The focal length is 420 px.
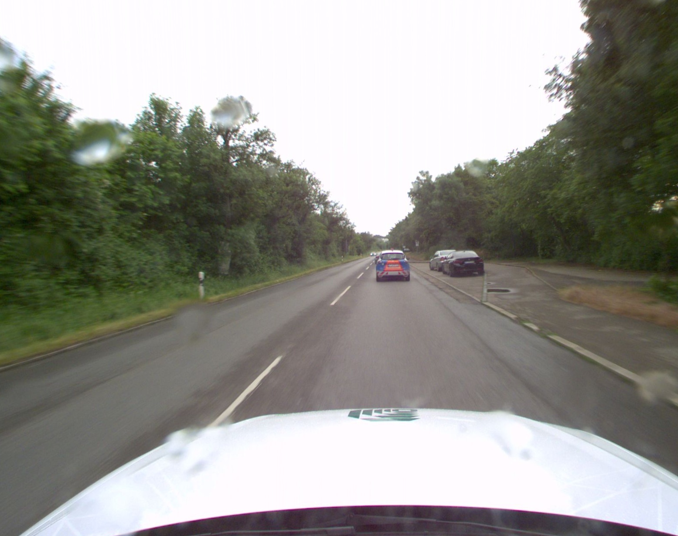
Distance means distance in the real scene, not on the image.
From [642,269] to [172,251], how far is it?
25.6 metres

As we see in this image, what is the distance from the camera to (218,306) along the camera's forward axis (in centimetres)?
1426

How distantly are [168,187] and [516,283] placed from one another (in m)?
15.6

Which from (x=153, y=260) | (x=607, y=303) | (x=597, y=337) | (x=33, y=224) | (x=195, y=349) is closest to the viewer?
(x=597, y=337)

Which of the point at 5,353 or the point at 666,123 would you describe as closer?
the point at 666,123

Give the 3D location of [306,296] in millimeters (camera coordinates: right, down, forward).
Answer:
(-1122, 998, 15807)

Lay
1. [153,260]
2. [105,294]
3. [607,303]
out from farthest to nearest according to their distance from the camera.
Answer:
[153,260] → [105,294] → [607,303]

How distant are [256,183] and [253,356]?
1625 cm

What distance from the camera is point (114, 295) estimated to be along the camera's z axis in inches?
604

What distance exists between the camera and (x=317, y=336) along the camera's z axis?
7785 mm

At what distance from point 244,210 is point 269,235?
9.25 metres

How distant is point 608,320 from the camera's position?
7.80m

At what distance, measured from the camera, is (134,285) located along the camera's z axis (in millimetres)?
14549

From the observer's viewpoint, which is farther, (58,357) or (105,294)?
(105,294)

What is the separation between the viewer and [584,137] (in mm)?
10055

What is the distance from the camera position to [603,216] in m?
10.8

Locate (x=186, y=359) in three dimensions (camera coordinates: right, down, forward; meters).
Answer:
(-2.26, 1.35, 6.70)

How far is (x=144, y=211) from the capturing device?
63.7 ft

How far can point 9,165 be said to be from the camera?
11.9 m

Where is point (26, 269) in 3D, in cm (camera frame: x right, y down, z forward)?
(-800, 0, 1175)

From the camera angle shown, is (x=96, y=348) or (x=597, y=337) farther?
(x=96, y=348)

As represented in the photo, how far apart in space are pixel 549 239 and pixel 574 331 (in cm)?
3862

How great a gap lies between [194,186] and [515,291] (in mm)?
15947
